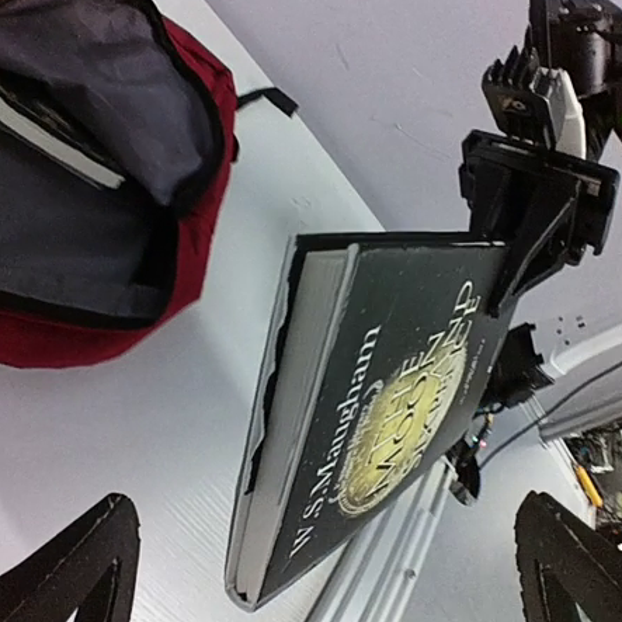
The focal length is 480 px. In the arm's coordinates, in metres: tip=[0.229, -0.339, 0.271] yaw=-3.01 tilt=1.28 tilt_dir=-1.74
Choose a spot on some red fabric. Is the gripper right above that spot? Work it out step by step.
Red fabric: at (18, 340)
Spot straight below the gripper: (47, 550)
Error right in the image ≈ -0.062 m
Error up in the image ≈ 0.122 m
Image right, in the arm's axes = (cos(yaw), sin(yaw)) = (cos(-3.01), sin(-3.01)) = (-0.991, -0.131)
Image up, in the arm's axes = (-sin(yaw), cos(yaw)) = (0.131, -0.991)
Move = error right * image right + error up * image up = -0.062 * (-0.991, -0.131) + 0.122 * (0.131, -0.991) = (0.077, -0.113) m
Goal = tip + move = (0.229, -0.339) + (0.077, -0.113) = (0.306, -0.452) m
Length of the move = sqrt(0.077^2 + (-0.113)^2) = 0.137 m
Lined up (within 0.02 m)? 0.137 >= 0.02, so no
